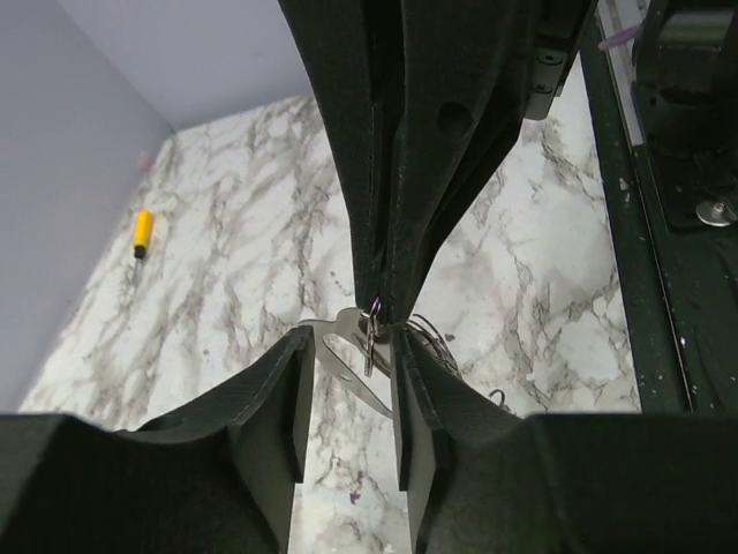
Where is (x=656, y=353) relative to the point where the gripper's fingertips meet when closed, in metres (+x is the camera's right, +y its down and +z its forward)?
(0.217, 0.034, 0.182)

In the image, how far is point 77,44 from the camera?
2.333 feet

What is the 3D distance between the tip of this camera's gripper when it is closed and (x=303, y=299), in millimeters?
348

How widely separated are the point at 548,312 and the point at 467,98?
1.042ft

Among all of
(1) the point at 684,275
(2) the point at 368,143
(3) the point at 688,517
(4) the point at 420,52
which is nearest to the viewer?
(3) the point at 688,517

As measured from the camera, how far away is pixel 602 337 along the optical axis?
34.8 centimetres

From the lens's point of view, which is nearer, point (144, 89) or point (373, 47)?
point (373, 47)

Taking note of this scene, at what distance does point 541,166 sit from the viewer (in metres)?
0.463

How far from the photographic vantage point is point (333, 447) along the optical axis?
38.5 cm

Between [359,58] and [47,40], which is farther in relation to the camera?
[47,40]

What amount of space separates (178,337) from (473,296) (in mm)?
350

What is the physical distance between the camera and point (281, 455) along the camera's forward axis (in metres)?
0.106

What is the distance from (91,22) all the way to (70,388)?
1.870 feet

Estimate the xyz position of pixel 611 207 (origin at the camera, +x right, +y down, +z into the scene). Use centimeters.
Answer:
(21.9, -6.9, 41.2)

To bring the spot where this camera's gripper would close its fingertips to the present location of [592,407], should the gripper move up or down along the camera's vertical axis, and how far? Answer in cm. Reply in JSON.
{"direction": "down", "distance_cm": 7.2}

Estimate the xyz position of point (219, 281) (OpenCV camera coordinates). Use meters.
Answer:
(-0.191, -0.002, 0.562)

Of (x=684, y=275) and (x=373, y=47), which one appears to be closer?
(x=373, y=47)

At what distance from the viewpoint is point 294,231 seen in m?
0.557

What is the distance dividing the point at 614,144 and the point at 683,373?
0.787 feet

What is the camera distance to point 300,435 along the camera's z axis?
0.131 metres

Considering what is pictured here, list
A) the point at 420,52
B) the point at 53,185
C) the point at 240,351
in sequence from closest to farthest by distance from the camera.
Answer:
the point at 420,52 < the point at 240,351 < the point at 53,185

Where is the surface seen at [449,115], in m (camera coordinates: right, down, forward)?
(0.017, -0.036, 0.099)

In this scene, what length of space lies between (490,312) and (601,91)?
0.290m

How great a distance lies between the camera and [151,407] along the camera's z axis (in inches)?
19.32

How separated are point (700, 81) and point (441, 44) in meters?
0.335

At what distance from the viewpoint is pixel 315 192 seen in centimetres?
58.4

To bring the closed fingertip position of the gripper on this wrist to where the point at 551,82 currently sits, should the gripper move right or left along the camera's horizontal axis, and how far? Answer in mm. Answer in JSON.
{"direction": "right", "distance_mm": 56}
